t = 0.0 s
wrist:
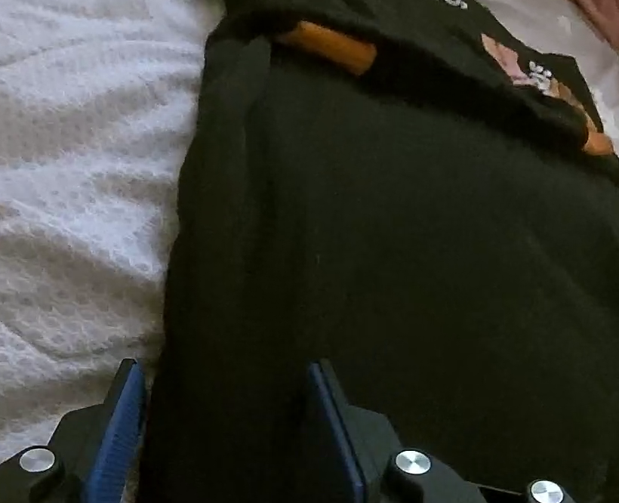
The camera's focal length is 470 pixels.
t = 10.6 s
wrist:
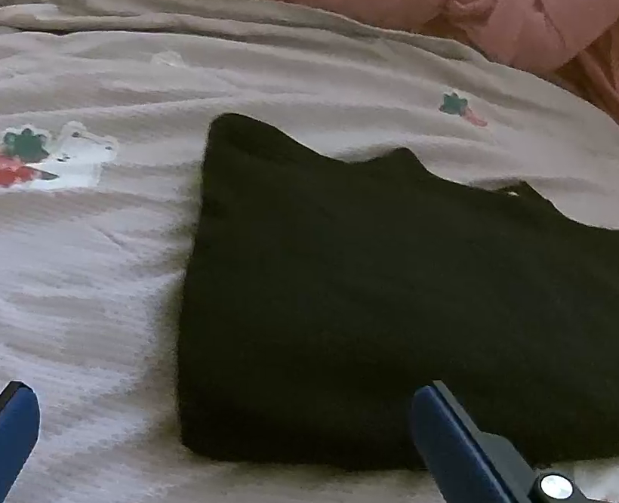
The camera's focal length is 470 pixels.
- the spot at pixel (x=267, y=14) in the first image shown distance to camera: 22.2cm
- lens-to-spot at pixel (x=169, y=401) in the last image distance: 18.2cm
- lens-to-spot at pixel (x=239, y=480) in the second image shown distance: 16.5cm
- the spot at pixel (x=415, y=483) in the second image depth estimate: 18.2cm
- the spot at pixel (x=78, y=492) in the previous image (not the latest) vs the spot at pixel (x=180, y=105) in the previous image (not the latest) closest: The spot at pixel (x=78, y=492) in the previous image (not the latest)
